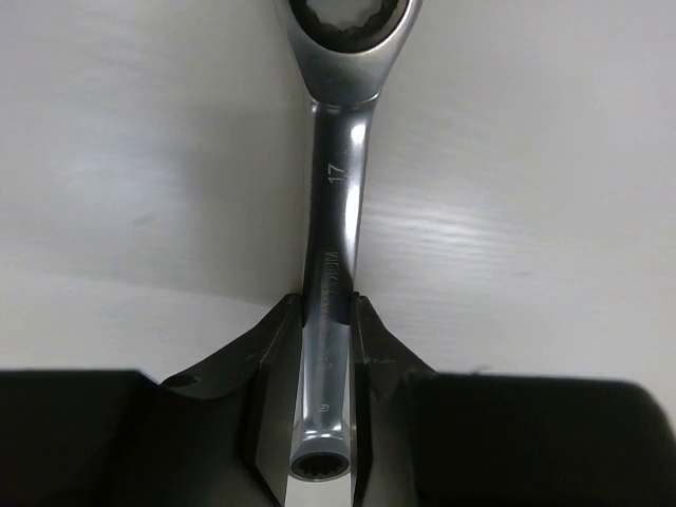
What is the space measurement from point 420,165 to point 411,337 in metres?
0.078

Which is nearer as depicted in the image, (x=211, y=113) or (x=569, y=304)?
(x=211, y=113)

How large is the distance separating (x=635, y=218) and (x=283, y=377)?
149mm

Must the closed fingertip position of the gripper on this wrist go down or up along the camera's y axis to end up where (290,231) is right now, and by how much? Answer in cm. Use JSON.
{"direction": "up", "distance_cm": 2.5}

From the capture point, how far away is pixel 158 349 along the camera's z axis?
5.83 inches

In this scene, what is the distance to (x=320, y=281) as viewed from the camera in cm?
13.4

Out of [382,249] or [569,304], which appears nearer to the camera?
[382,249]

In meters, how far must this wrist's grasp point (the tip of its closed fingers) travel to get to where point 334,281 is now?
0.018

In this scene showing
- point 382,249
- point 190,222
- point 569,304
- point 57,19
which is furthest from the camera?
point 569,304

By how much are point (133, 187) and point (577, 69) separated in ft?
0.417

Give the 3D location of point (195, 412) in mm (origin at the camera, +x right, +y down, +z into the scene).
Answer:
(-15, 17, 45)

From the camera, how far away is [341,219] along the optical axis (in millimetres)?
124

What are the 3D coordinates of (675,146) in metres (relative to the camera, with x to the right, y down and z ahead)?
(0.115, -0.038, 0.140)

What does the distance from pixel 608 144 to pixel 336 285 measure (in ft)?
0.329

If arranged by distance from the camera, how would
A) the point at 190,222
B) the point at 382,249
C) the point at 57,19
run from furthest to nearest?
the point at 382,249 → the point at 190,222 → the point at 57,19

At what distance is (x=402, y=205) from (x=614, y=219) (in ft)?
0.286

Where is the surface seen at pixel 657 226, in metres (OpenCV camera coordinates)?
(0.127, -0.012, 0.163)

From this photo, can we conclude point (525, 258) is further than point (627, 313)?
No

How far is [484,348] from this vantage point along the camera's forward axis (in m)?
0.189

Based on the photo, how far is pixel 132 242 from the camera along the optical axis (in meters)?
0.120

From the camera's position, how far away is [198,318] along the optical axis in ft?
0.467

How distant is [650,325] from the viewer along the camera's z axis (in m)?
0.208

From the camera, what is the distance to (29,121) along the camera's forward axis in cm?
9.6

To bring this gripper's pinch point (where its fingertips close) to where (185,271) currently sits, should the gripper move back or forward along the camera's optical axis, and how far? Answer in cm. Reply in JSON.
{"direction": "back", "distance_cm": 2.0}

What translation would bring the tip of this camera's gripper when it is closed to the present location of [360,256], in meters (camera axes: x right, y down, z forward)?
(0.014, -0.017, -0.008)

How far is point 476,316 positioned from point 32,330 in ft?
0.533

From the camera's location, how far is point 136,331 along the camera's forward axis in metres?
0.141
